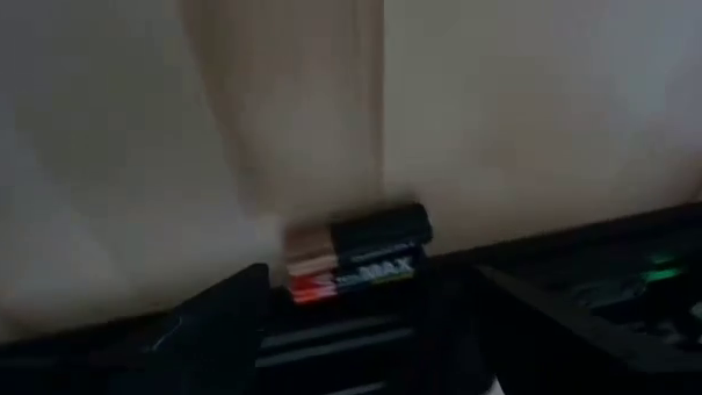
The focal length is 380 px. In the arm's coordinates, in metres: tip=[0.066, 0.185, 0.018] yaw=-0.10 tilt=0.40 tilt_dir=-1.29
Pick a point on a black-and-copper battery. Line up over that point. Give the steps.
Black-and-copper battery: at (359, 252)
Spot straight below the gripper: (356, 227)
Gap right in the image: about 0.001 m
Gap up in the image: about -0.007 m
Image right, in the arm's axes = (cos(yaw), sin(yaw)) = (cos(-0.10), sin(-0.10)) = (0.995, -0.100)
Image up, in the arm's axes = (-sin(yaw), cos(yaw)) = (0.100, 0.995)
Move = gap right * image right + gap up * image up = 0.001 * (0.995, -0.100) + (-0.007) * (0.100, 0.995) = (0.000, -0.007) m
New position = tip + move = (0.066, 0.185) + (0.000, -0.007) = (0.066, 0.178) m
Distance to move = sqrt(0.000^2 + (-0.007)^2) = 0.007 m
Lined up before moving (within 0.02 m)? 0.007 < 0.02, so yes
